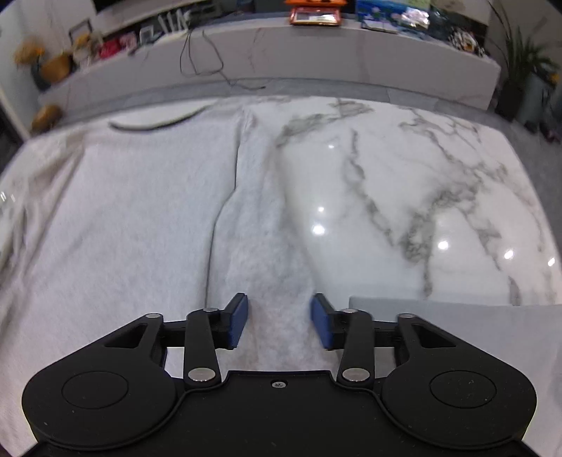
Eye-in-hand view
[request] nearer the camera? the spot at pixel (306, 193) or the spot at pixel (417, 241)
[reply] spot at pixel (417, 241)
[request] nearer the camera? the spot at pixel (380, 343) or the spot at pixel (405, 310)
[reply] spot at pixel (380, 343)
[request] nearer the camera? the spot at pixel (331, 400) or the spot at pixel (97, 128)
[reply] spot at pixel (331, 400)
[request] In three-dimensional space, how far apart are the spot at pixel (417, 241) and the spot at pixel (331, 400), in meters?
[reply] 0.189
[request] How far from the camera would you say the spot at pixel (342, 91) is, in meters?
[reply] 1.074
[request] In three-dimensional space, how far apart are the spot at pixel (97, 128) and the spot at pixel (405, 310), in meters?
[reply] 0.552
